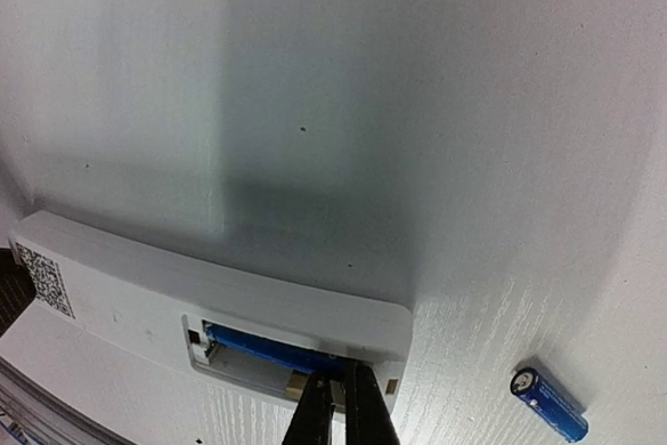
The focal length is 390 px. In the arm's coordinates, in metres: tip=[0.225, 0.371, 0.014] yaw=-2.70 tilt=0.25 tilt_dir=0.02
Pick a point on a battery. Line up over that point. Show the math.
Battery: at (269, 345)
Where the gripper would land: (339, 381)
Gap right in the image ≈ -0.019 m
Gap up in the image ≈ 0.008 m
Image right, in the arm's axes = (cos(yaw), sin(yaw)) = (cos(-2.70), sin(-2.70)) = (-0.904, -0.427)
Image up, in the arm's axes = (-sin(yaw), cos(yaw)) = (0.427, -0.904)
Move = gap right × image right + gap up × image up = -0.019 × (-0.904, -0.427) + 0.008 × (0.427, -0.904) = (0.021, 0.001) m
New position = tip + move = (0.225, 0.371) + (0.021, 0.001) = (0.246, 0.372) m
Length of the move = √(0.021² + 0.001²) = 0.021 m
Lined up to begin with (within 0.02 m)? 0.021 ≥ 0.02, so no
